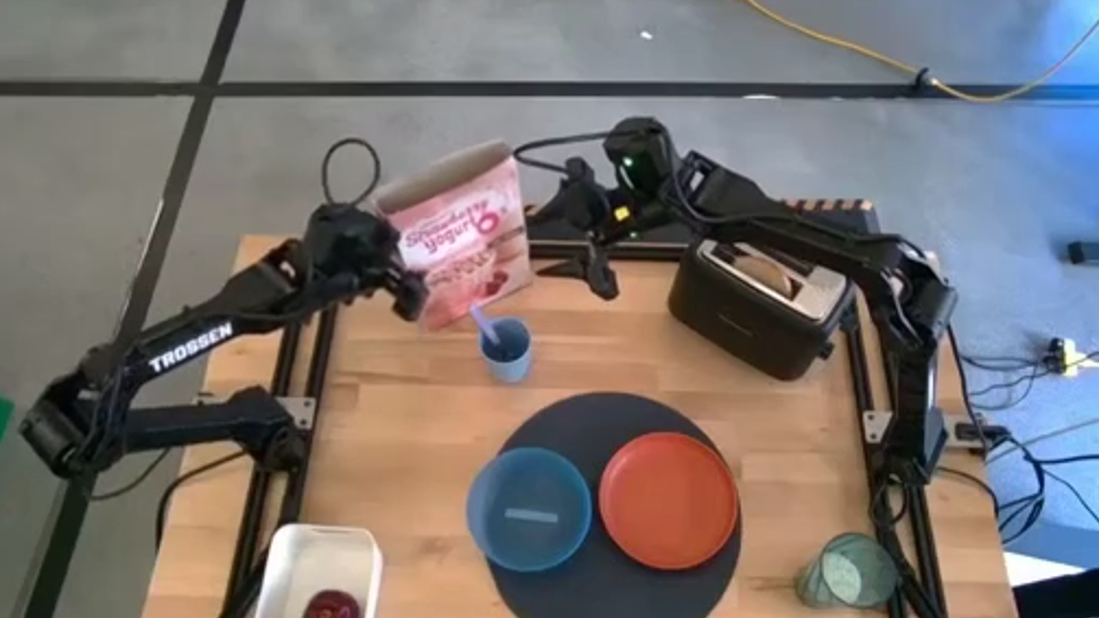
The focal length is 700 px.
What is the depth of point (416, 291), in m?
0.920
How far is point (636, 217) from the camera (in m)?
0.826
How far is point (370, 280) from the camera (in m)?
0.912
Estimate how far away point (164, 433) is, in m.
0.789
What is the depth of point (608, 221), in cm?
79.8
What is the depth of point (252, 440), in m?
0.912
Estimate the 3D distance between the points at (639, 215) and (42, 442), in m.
0.665
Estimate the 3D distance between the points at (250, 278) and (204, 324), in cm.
7.5
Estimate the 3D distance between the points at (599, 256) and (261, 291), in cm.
39.3
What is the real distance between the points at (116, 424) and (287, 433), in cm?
26.0
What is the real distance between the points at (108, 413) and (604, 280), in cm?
53.8
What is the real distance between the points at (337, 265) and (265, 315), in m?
0.103
